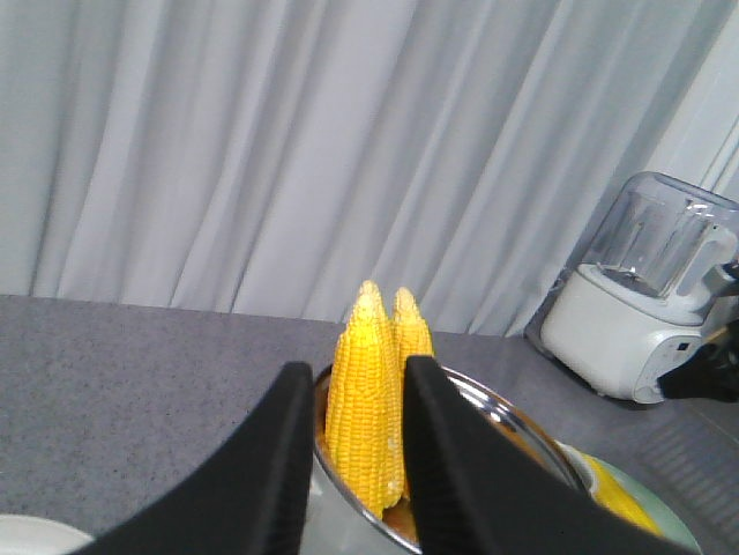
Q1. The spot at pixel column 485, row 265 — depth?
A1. The camera is 98.3 cm from the spot at pixel column 485, row 265.

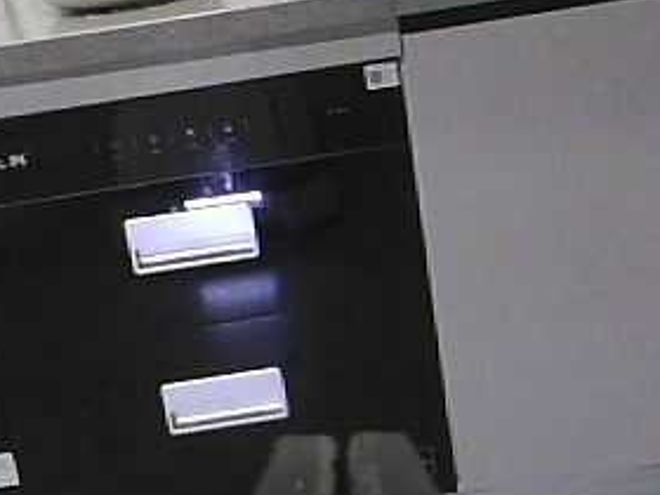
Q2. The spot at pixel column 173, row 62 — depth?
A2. The camera is 142.7 cm from the spot at pixel column 173, row 62.

